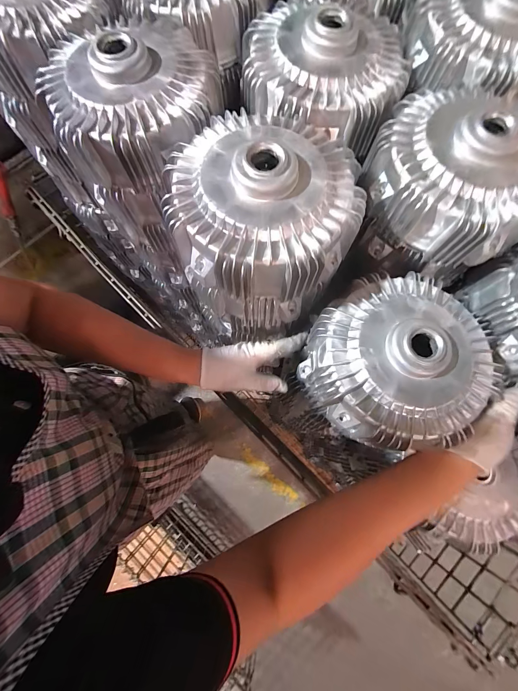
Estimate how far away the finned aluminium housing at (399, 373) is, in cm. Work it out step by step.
Endpoints: (296, 374), (502, 374)
Actual size ≈ 24.2 cm
Size in the image = 502 − 296 = 206 px
Focal length ≈ 280 px
Distance from the camera = focal length × actual size ÷ size in the image = 280 × 24.2 ÷ 206 = 32.9 cm
